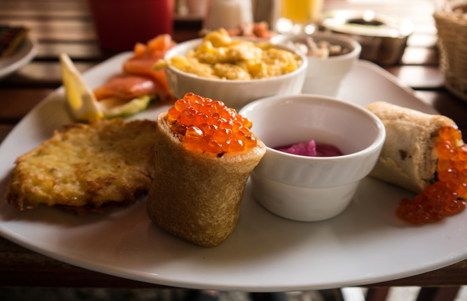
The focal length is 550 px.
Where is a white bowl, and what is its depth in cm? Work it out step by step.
Location: (231, 87)
Edge pixels: (166, 76), (302, 85)
Span in pixels = sqrt((302 - 166)**2 + (85 - 76)**2) = 136 px
Actual span ~ 9.0 cm
Distance from the camera = focal length * actual span / span in pixels = 550 * 9.0 / 136 = 36.4 cm
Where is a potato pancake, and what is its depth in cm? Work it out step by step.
Location: (87, 166)
Edge pixels: (7, 190), (152, 148)
Span in pixels = sqrt((152 - 7)**2 + (190 - 148)**2) = 151 px
Actual span ~ 9.0 cm
Distance from the camera = focal length * actual span / span in pixels = 550 * 9.0 / 151 = 32.8 cm
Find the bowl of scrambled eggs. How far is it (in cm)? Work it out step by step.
Location: (233, 69)
Edge pixels: (154, 66), (304, 71)
Span in pixels = sqrt((304 - 154)**2 + (71 - 66)**2) = 150 px
Actual span ~ 10.2 cm
Distance from the camera = focal length * actual span / span in pixels = 550 * 10.2 / 150 = 37.4 cm
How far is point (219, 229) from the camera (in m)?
0.296
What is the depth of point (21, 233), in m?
0.295
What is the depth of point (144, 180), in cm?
32.5
